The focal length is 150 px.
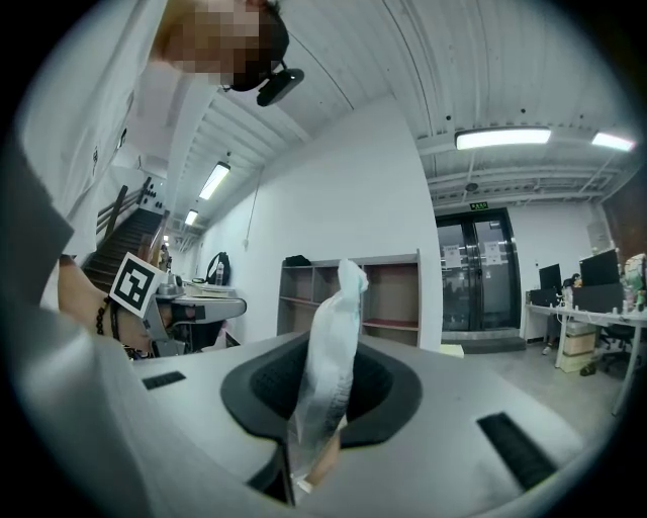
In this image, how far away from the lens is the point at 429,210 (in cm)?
69.6

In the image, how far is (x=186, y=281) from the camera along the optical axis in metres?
1.671

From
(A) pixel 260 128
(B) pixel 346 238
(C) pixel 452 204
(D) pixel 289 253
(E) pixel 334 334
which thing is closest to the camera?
(E) pixel 334 334

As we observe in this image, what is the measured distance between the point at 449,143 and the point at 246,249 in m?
2.821

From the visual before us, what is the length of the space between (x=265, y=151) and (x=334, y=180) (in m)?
1.503

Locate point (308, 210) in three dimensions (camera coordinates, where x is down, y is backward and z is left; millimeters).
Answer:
(-372, -1250, 133)

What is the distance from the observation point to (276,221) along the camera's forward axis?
59.99 inches

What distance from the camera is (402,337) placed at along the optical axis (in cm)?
65.4

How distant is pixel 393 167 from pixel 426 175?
5.937 feet

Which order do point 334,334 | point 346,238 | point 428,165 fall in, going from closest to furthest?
point 334,334 → point 346,238 → point 428,165

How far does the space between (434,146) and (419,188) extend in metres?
1.312

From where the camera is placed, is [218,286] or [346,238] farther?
[218,286]

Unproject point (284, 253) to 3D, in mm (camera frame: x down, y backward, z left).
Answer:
(-14, -1331, 358)

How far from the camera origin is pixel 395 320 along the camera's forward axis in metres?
0.700

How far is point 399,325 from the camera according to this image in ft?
1.944

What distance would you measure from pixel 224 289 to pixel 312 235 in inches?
47.12

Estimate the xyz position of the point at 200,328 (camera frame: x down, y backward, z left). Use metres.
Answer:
(0.113, -0.183, 0.192)

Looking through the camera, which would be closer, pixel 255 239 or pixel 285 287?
pixel 285 287

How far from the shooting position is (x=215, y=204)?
3290 mm

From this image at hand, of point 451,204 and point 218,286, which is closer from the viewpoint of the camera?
point 218,286

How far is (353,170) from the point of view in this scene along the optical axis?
3.443 ft

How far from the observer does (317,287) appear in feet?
3.003

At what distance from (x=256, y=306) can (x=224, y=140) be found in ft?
7.262
